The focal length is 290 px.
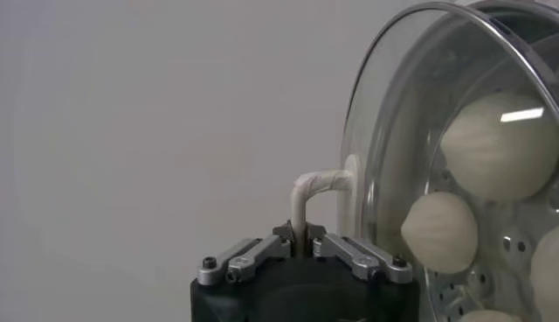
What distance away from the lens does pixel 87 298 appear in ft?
1.653

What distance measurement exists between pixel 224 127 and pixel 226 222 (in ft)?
0.558

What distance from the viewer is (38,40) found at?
509 millimetres

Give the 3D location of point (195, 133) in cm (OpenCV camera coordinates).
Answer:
(-15.3, -5.1, 51.2)

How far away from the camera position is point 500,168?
0.756 ft

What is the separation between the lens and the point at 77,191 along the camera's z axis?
0.505 meters

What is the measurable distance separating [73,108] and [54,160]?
9.9 centimetres

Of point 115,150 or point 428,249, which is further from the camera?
point 115,150

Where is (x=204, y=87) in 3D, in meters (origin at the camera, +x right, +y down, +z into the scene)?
(-0.136, -0.133, 0.514)

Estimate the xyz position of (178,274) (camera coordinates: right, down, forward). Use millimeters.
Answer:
(-183, 199, 510)

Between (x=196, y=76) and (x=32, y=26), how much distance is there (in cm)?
30.6

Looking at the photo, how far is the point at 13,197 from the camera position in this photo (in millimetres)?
502

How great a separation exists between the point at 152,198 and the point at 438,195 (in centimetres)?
44.6

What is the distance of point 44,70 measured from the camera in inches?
20.01

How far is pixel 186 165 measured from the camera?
20.09 inches

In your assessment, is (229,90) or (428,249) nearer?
(428,249)

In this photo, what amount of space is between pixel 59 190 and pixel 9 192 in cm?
8.6

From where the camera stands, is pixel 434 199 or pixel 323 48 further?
pixel 323 48

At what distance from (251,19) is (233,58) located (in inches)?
3.07

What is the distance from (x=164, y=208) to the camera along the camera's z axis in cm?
50.8

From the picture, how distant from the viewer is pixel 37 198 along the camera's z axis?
1.654 ft
